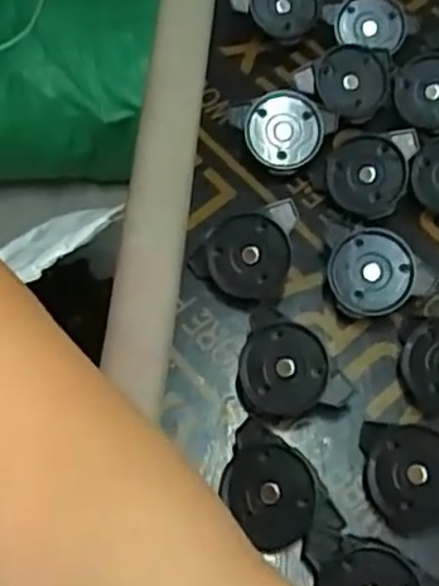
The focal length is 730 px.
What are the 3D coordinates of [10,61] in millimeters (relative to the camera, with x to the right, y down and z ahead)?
(-308, -343, 1068)

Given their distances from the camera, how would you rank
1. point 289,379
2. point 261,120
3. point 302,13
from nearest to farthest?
1. point 289,379
2. point 261,120
3. point 302,13

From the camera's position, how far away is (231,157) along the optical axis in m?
0.411

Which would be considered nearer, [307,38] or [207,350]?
[207,350]

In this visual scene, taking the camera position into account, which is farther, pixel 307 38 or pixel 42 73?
pixel 42 73

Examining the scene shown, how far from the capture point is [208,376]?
363 mm

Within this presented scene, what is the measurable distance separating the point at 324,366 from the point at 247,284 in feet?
0.193

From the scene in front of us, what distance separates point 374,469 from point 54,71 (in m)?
0.922

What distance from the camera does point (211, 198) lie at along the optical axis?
40.4 centimetres

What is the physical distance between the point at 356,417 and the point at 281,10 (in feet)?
0.823

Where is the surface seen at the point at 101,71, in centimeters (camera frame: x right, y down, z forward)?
(-17.9, -33.7, 109.5)

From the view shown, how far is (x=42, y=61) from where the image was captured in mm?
1078

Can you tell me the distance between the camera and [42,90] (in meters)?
1.074

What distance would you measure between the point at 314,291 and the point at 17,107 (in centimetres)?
82.8

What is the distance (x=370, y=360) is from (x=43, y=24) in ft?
2.851

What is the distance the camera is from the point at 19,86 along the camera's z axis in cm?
106.9

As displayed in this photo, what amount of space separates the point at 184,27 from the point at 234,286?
0.180 m

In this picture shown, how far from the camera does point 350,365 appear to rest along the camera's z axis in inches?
14.33

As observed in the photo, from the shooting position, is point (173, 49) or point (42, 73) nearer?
point (173, 49)

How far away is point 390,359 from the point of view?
1.195 feet

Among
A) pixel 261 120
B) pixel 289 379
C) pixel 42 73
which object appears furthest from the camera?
pixel 42 73

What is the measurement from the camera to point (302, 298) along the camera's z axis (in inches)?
14.85

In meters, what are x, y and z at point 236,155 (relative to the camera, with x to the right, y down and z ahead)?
(0.010, -0.078, 0.411)
